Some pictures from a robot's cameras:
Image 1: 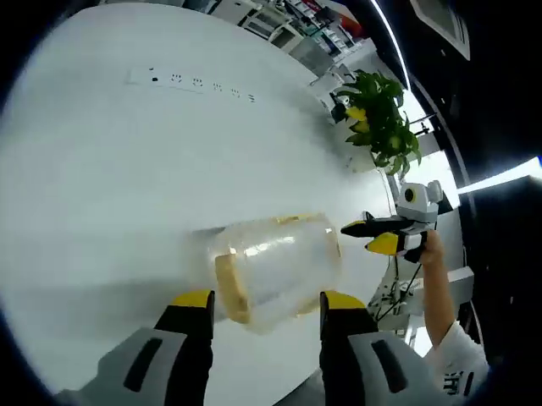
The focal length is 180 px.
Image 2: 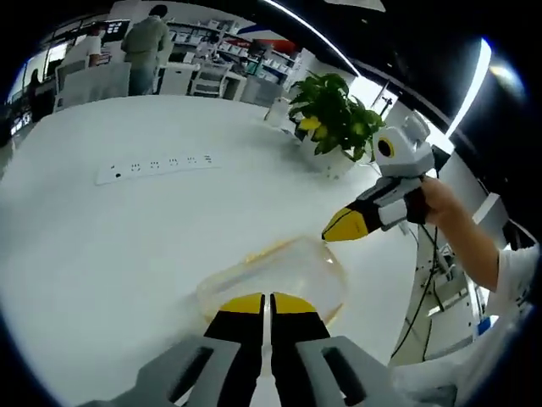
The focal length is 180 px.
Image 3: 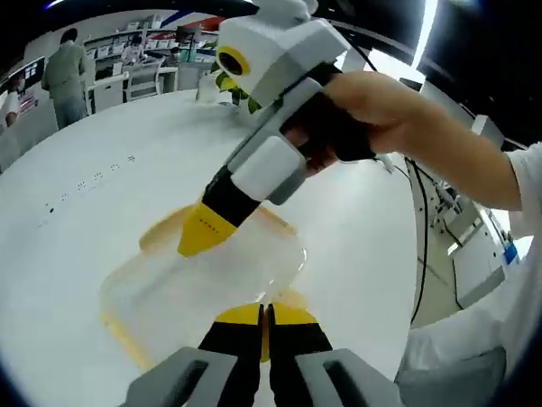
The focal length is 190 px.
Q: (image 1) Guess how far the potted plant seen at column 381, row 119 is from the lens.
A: 15.2in
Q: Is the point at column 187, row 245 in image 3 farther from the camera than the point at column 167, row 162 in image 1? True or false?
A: False
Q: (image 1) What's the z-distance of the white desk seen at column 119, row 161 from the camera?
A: 5.7in
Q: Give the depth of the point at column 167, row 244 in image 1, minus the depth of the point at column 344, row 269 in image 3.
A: -3.4in
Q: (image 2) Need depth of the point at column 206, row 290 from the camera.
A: 8.0in
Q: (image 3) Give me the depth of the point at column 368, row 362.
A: 5.9in
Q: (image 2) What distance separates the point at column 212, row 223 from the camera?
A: 10.9in
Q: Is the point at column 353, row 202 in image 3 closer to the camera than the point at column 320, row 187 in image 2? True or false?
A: True
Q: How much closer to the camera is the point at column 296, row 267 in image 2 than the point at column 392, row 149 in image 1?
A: 4.8in
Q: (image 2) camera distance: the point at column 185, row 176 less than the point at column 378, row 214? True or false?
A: False
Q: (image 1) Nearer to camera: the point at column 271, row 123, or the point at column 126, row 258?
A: The point at column 126, row 258
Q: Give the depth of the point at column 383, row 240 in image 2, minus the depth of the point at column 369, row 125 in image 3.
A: 14.5in
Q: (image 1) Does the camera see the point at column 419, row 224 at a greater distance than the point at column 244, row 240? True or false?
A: True
